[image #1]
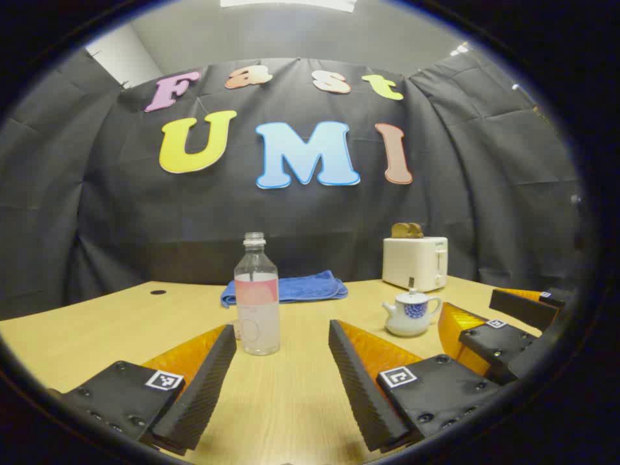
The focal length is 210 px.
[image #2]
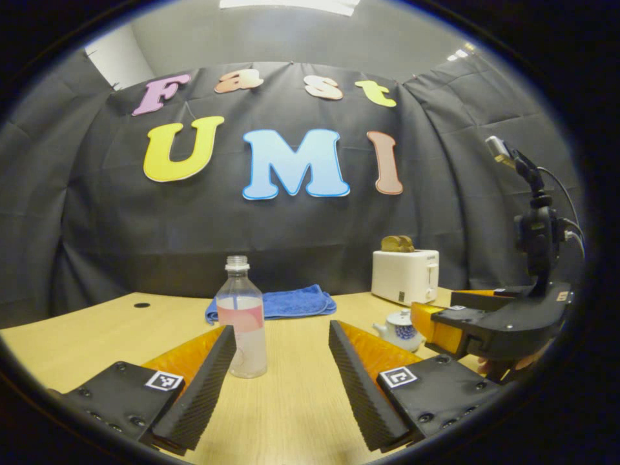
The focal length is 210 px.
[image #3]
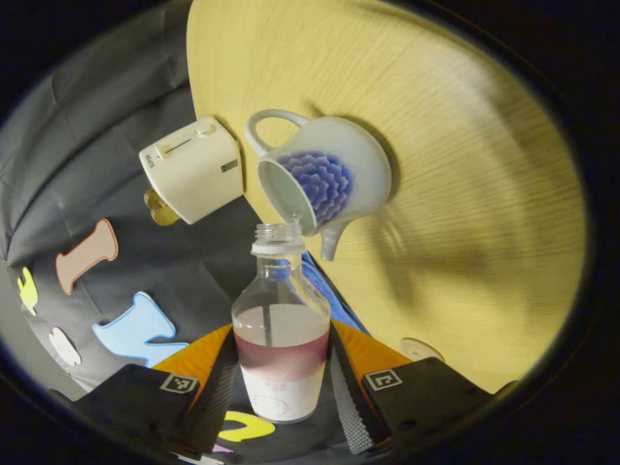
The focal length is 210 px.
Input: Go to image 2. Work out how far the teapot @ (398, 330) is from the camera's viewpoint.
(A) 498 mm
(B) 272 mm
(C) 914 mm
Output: B
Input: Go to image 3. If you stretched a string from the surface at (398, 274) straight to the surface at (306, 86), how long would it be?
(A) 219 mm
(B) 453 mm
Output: A
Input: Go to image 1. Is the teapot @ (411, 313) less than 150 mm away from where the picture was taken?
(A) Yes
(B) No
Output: B
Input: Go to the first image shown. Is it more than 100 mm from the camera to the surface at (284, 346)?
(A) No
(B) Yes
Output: B
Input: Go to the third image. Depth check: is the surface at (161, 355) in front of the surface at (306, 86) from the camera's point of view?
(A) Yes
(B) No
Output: B
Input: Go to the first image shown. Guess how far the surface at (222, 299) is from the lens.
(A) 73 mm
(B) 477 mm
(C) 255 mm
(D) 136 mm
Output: B
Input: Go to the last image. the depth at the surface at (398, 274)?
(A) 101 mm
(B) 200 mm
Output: B
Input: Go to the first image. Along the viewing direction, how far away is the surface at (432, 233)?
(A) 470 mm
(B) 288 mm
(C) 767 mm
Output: C
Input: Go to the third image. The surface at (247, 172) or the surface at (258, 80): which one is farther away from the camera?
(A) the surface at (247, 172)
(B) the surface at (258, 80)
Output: A
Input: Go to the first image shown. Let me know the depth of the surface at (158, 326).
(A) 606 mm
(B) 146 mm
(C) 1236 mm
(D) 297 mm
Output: D
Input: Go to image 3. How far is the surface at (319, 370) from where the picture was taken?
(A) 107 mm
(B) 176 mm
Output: A
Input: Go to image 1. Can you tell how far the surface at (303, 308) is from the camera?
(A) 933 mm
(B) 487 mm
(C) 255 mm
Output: B
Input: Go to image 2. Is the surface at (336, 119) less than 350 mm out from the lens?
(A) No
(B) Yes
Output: A
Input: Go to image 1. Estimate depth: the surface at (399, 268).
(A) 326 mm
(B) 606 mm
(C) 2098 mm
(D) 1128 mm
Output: B
